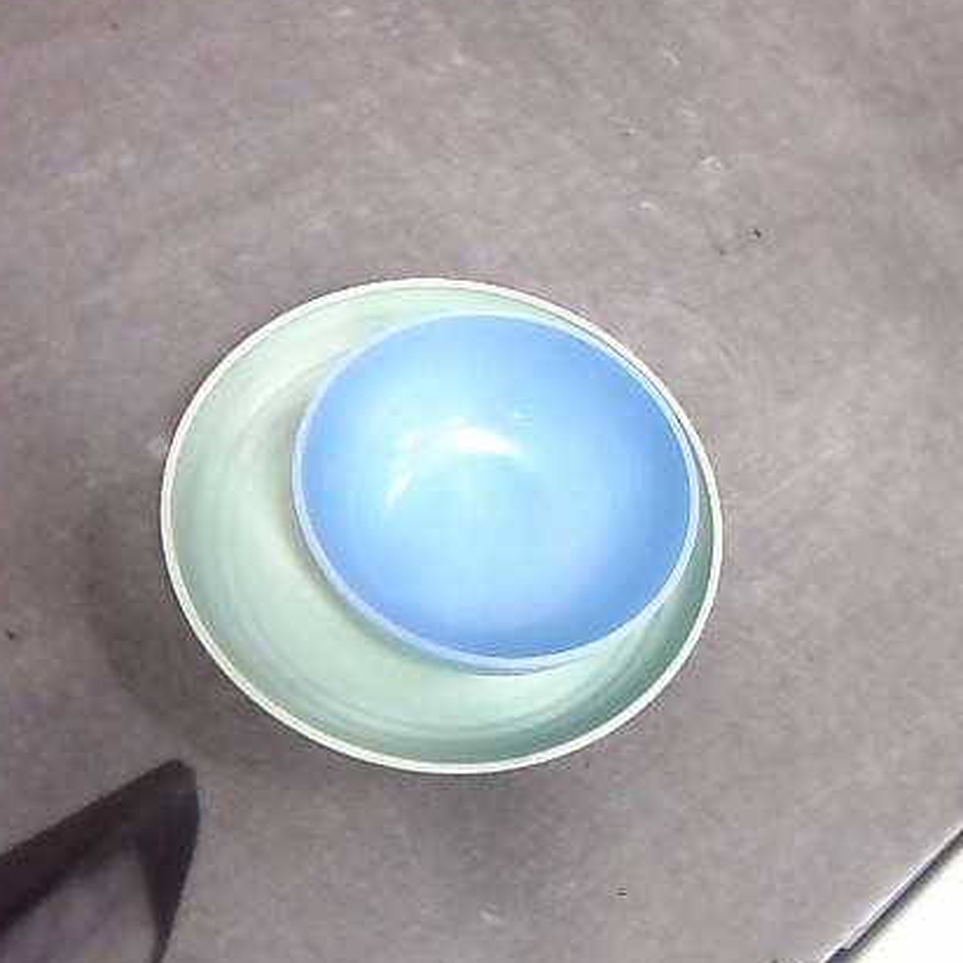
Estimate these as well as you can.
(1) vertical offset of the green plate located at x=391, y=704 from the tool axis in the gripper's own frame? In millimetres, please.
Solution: Down 104 mm.
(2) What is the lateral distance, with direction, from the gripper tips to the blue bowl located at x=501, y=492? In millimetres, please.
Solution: Left 34 mm.
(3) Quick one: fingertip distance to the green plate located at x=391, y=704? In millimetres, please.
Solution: 234 mm.
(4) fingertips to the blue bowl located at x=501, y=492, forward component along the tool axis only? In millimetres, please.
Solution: 281 mm.
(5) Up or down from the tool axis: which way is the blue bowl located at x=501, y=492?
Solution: Down.
